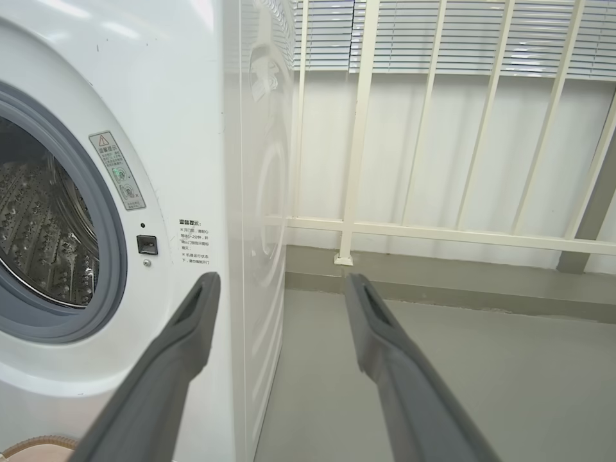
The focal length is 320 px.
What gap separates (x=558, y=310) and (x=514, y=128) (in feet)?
2.136

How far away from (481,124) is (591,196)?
48.5 centimetres

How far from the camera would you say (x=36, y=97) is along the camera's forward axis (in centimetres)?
27.6

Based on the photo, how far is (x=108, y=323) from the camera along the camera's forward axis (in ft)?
1.215

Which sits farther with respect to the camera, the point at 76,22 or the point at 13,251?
the point at 13,251

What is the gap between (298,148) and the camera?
1133 mm

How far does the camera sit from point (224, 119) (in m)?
0.267

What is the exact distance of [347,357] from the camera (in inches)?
33.30

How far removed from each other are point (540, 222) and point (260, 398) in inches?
47.75

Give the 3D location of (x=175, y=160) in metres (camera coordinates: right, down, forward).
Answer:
(-0.123, -0.066, 0.276)

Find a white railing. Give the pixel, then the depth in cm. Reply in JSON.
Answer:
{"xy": [439, 231], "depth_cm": 118.1}

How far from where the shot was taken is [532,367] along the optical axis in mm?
881

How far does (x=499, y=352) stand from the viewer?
933mm

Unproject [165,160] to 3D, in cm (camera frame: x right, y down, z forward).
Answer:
(-13.4, -6.6, 27.6)

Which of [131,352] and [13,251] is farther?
[13,251]

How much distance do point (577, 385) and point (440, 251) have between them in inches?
24.36

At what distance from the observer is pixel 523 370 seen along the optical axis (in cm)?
86.8

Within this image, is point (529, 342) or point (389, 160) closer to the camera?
point (529, 342)
